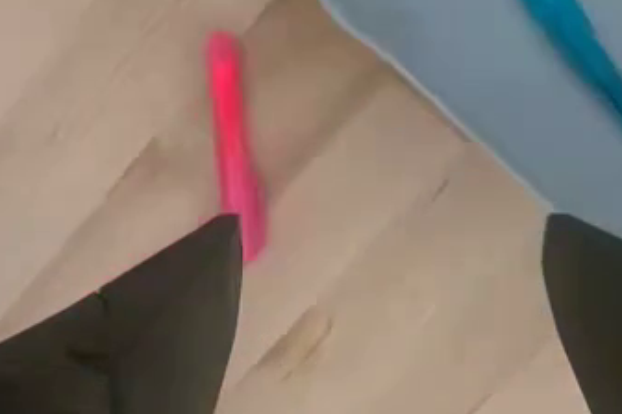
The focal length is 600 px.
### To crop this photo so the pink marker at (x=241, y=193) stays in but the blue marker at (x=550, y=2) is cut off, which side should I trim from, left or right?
Right

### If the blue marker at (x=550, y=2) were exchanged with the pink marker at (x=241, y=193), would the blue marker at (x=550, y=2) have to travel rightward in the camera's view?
No

